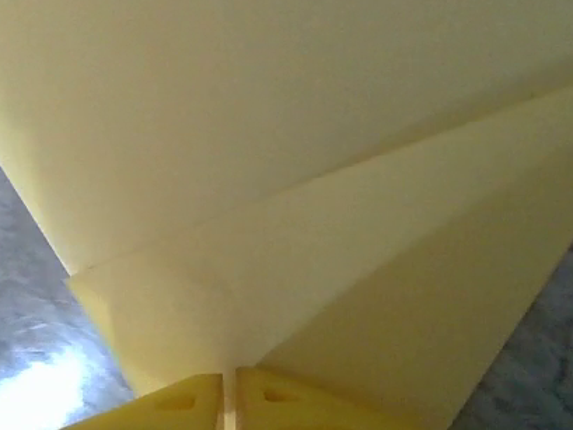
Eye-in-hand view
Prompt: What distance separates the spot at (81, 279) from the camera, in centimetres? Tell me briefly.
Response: The spot at (81, 279) sits 11.8cm from the camera.

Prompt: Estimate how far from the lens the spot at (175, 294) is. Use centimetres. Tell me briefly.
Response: In camera coordinates, the spot at (175, 294) has a depth of 10.2cm.

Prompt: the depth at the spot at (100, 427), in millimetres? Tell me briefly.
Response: The estimated depth of the spot at (100, 427) from the camera is 70mm.

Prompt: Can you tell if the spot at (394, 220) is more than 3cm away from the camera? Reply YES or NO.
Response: YES

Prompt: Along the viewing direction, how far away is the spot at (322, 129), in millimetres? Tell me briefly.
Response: The spot at (322, 129) appears at a camera distance of 73mm.

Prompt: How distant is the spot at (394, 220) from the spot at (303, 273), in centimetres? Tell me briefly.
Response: The real-world distance between the spot at (303, 273) and the spot at (394, 220) is approximately 1.8cm.

